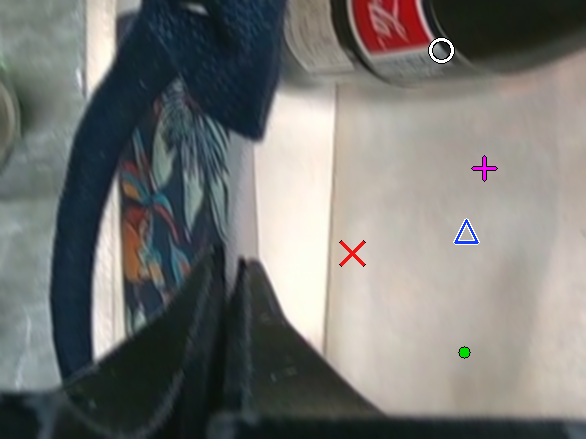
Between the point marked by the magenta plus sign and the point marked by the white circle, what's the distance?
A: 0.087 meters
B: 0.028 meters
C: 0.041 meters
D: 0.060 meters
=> A: 0.087 meters
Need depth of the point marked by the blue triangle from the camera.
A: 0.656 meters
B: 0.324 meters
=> B: 0.324 meters
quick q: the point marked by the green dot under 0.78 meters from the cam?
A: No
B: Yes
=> B: Yes
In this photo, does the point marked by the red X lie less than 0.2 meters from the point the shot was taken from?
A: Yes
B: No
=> B: No
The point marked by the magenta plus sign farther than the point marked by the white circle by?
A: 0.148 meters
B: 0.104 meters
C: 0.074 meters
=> C: 0.074 meters
